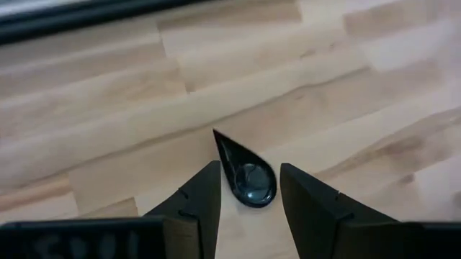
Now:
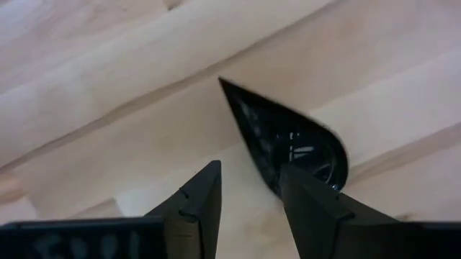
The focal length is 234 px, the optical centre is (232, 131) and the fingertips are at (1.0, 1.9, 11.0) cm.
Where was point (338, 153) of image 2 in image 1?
[271, 177]
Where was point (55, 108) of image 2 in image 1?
[107, 136]
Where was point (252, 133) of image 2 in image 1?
[227, 162]
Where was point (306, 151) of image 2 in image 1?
[254, 175]
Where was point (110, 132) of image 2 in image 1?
[139, 154]
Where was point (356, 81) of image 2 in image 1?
[284, 139]
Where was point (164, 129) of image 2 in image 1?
[174, 156]
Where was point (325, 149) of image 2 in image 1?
[265, 175]
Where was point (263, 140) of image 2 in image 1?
[233, 166]
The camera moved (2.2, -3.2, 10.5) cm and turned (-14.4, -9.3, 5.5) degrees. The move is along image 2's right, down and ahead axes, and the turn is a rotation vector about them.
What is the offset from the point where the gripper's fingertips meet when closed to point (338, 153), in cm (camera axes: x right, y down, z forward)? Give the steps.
Same point in image 1: (271, 177)
Lens distortion: small
Corrected for the turn = (271, 177) rotated by (14.4, 9.3, -5.5) degrees = (312, 112)
Disparity in y = 112 − 153 = -41 px
Pixels from centre = 112 − 131 = -19 px
Depth = (focal length × move down − pixels from centre × move ahead) / disparity = (234 × (-3.2) − (-19) × 10.5) / (-41) = (-748.8 − (-199.5)) / (-41) = -549.3 / (-41) = 13.4 cm
Right of the camera = (x − centre x) × depth / focal length = (338 − 232) × 13.4 / 234 = 6.1 cm
Down from the camera = (y − centre y) × depth / focal length = (153 − 131) × 13.4 / 234 = 1.3 cm
Offset = (right, down, depth) − fingertips = (6.1, 1.3, 13.4) − (1.0, 1.9, 11.0) = (5.1, -0.6, 2.4) cm
If I closed now, would that point be between the fingertips? no
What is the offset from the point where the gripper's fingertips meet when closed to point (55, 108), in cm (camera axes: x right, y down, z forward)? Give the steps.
Same point in image 1: (107, 136)
Lens distortion: small
Corrected for the turn = (107, 136) rotated by (14.4, 9.3, -5.5) degrees = (149, 88)
Disparity in x = 149 − 55 = 94 px
Pixels from centre = 149 − 232 = -83 px
Depth = (focal length × move right − pixels from centre × move ahead) / disparity = (234 × 2.2 − (-83) × 10.5) / 94 = (514.8 − (-871.5)) / 94 = 1386.3 / 94 = 14.7 cm
Right of the camera ≈ -11.3 cm
Down from the camera ≈ -1.5 cm
Offset = (right, down, depth) − fingertips = (-11.3, -1.5, 14.7) − (1.0, 1.9, 11.0) = (-12.3, -3.4, 3.7) cm
If I closed now, would that point be between the fingertips? no
